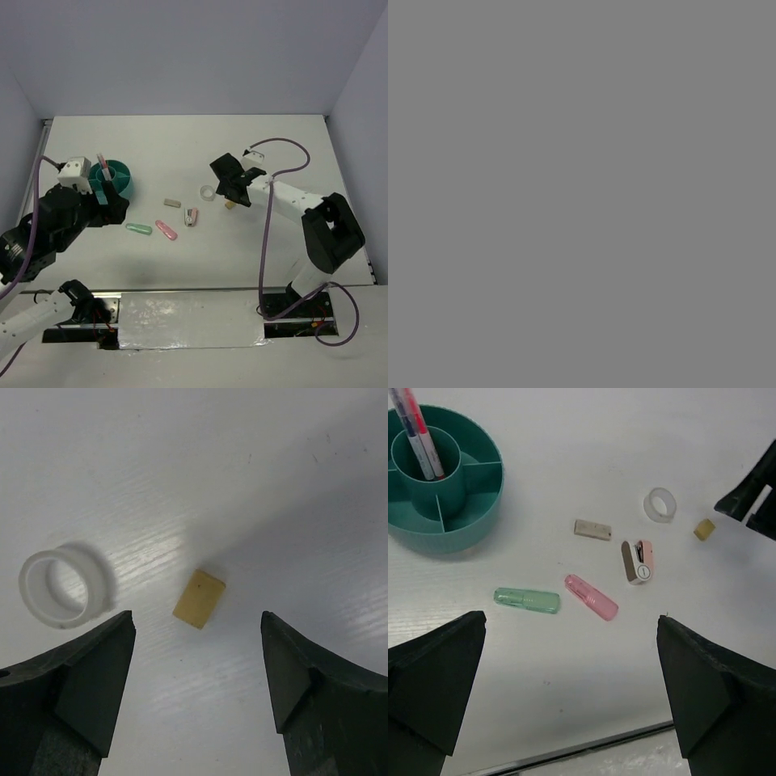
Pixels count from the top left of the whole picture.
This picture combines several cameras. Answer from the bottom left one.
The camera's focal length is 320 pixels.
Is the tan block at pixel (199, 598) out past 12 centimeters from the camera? Yep.
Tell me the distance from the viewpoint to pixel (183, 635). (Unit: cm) Roughly 21.7 centimeters from the viewpoint.
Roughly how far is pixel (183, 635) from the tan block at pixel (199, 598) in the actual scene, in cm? Approximately 3.3 centimeters.
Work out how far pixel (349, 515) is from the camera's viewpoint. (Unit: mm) It's 187 millimeters away.
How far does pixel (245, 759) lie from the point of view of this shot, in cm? Its depth is about 22.9 centimeters.
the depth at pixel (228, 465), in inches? Close to 7.6 inches.
